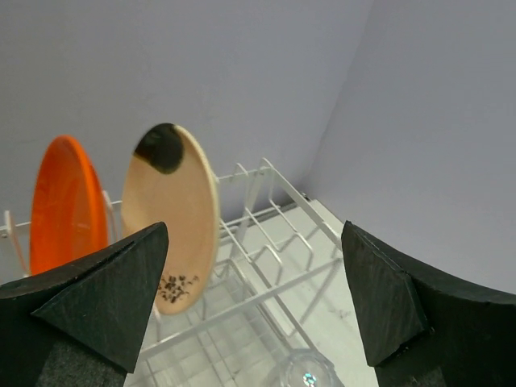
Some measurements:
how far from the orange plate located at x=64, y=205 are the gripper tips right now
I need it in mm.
I estimate 181 mm.

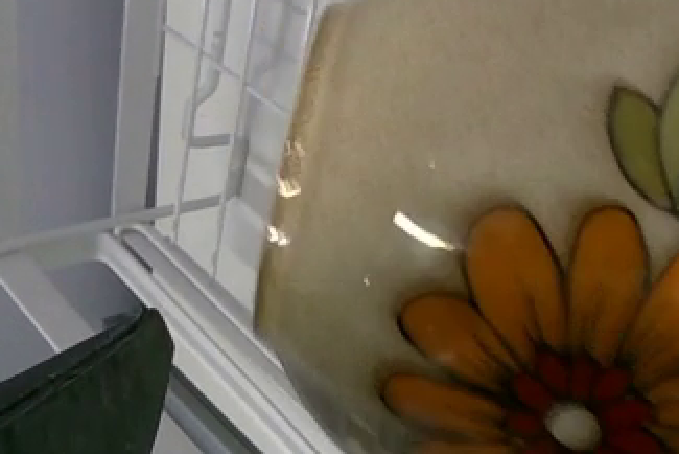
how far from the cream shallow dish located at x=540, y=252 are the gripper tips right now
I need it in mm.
I estimate 68 mm.

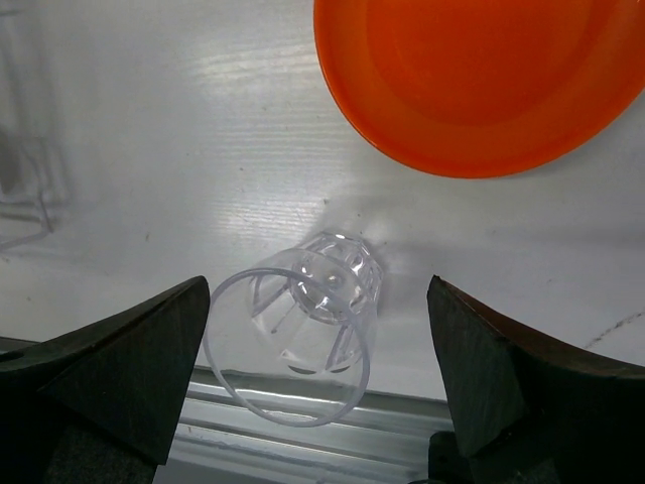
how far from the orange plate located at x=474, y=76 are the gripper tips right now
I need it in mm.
I estimate 134 mm.

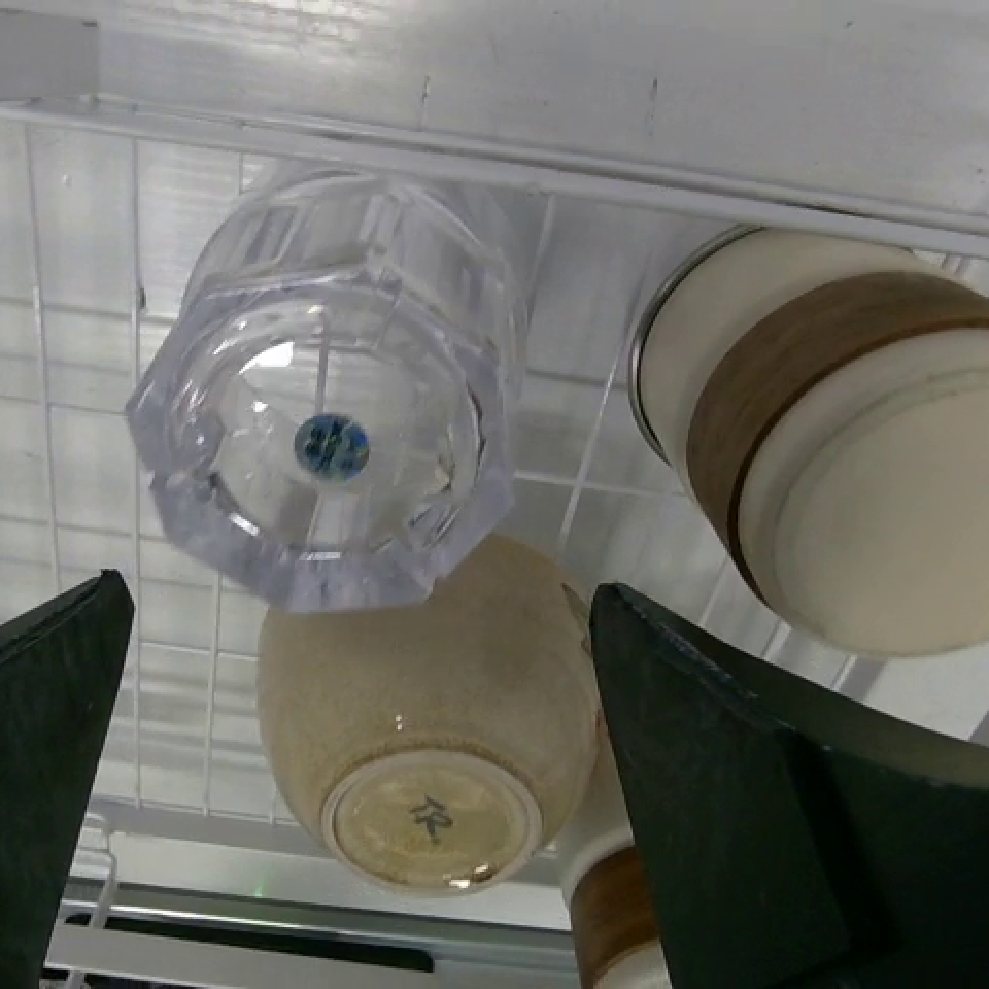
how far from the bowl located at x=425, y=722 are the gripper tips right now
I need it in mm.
I estimate 70 mm.

